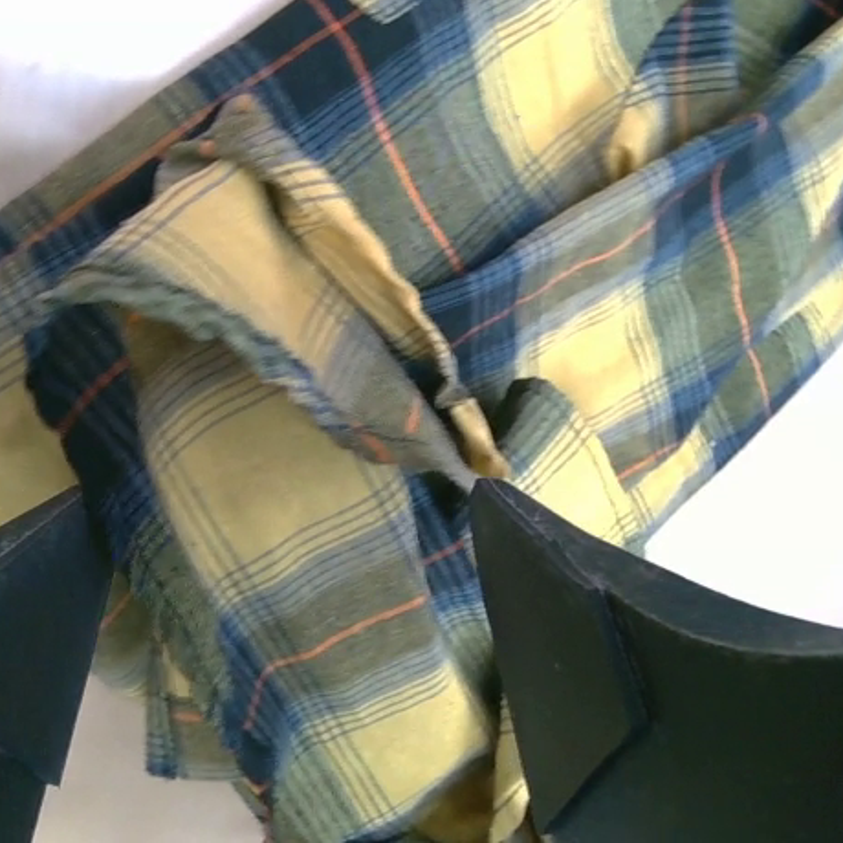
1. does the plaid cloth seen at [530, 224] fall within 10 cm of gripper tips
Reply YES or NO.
NO.
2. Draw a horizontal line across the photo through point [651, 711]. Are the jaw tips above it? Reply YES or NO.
YES.
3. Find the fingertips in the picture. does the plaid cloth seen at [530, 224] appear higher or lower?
Higher.
